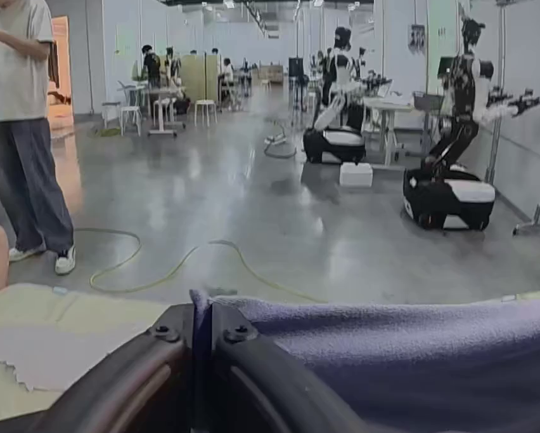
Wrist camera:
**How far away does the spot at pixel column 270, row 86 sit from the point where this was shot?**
251.1 inches

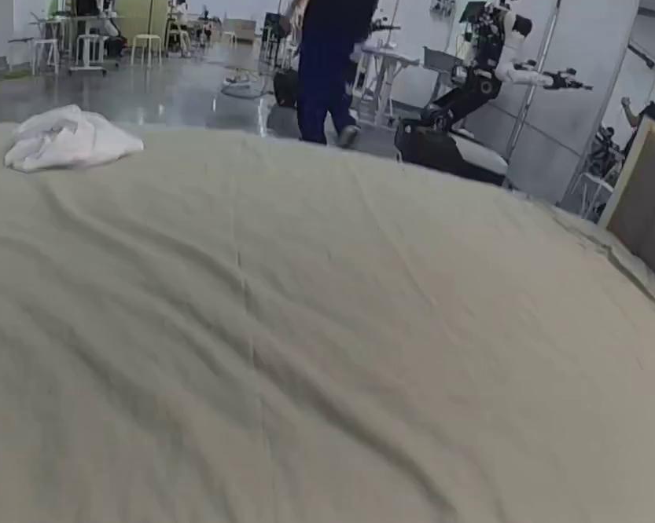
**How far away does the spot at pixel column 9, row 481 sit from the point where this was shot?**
7.5 inches

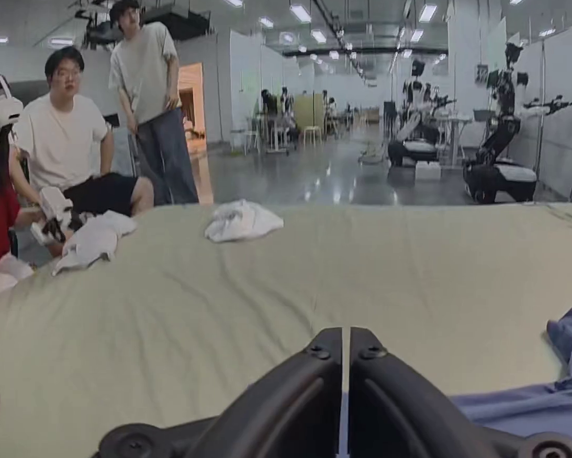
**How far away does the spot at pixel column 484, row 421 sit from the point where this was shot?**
10.0 inches

